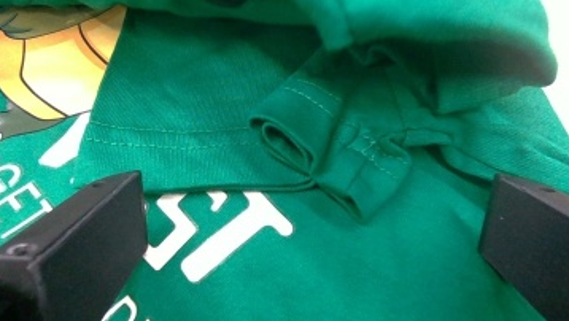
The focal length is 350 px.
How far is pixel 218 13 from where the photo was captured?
11.2cm

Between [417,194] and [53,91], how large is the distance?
12.2 centimetres

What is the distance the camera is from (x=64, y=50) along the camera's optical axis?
0.409 feet

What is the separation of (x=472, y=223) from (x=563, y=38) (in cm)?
9.3

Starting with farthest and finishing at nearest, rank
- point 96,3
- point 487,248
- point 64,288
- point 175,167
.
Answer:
point 96,3 > point 175,167 > point 487,248 > point 64,288

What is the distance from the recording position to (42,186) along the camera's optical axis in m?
0.100

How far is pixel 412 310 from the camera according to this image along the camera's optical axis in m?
0.088

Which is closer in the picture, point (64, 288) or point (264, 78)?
point (64, 288)

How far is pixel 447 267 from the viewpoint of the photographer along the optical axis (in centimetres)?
9.2

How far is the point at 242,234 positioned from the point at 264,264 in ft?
0.034

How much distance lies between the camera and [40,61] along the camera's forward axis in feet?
0.401

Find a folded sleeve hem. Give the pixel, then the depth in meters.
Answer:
[323, 150], 0.096 meters

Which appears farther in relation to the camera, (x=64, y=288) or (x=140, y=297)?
(x=140, y=297)

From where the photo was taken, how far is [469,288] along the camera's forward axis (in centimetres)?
9.1

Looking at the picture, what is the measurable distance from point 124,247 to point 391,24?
0.073 m

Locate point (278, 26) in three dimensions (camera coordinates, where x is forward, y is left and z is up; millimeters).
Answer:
(126, 2, 49)

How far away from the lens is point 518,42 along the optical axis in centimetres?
7.3

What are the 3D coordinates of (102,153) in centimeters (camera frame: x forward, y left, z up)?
(10.0, 5.4, 0.2)
